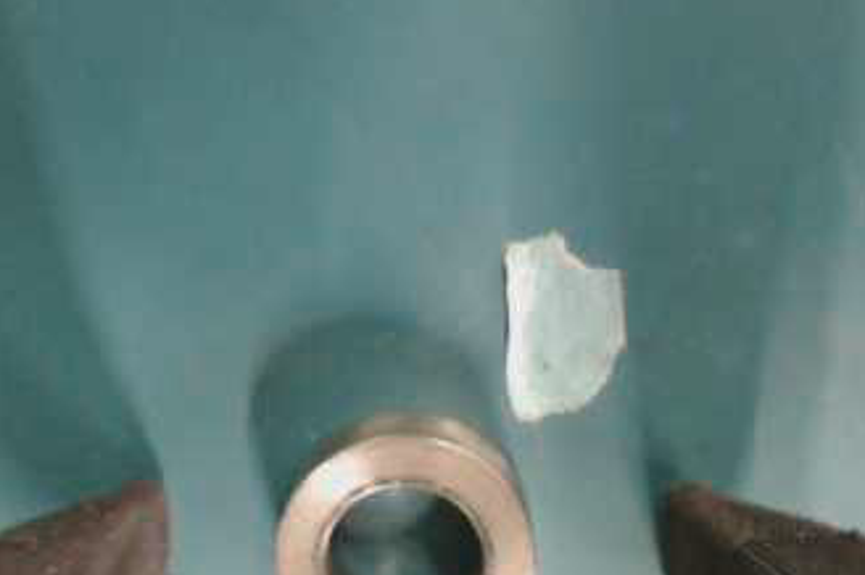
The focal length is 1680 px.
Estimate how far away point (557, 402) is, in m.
0.167
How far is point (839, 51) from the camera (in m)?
0.159
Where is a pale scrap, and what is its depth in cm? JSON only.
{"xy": [560, 323], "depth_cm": 16.5}
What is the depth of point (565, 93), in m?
0.160
